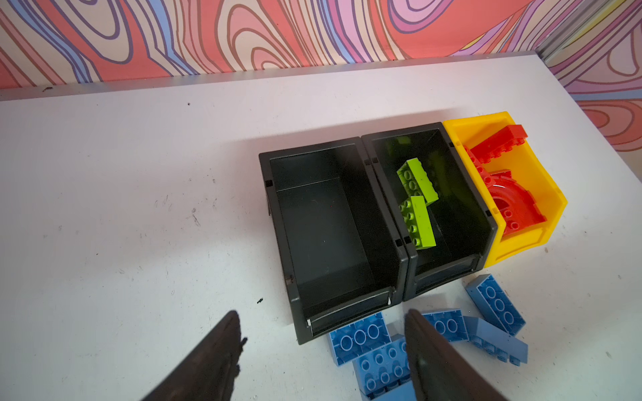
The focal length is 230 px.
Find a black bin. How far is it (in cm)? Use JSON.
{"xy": [342, 249], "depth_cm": 29.2}
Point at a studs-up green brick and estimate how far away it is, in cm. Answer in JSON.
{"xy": [413, 209], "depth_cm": 29.7}
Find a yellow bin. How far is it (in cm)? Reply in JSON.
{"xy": [469, 131], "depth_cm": 32.5}
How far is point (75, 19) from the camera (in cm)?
28.1
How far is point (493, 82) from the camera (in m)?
0.487
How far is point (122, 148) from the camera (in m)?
0.297
